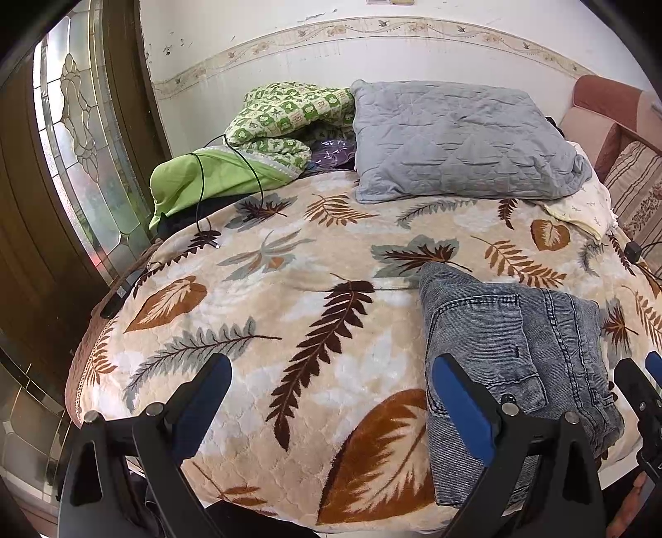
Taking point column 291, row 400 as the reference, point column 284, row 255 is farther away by 0.187 meters.
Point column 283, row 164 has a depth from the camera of 0.580 meters.
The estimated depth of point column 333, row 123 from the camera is 0.666 meters.
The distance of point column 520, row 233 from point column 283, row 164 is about 0.570 meters.
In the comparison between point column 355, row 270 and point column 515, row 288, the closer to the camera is point column 515, row 288.
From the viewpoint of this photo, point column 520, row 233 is 0.403 meters away.
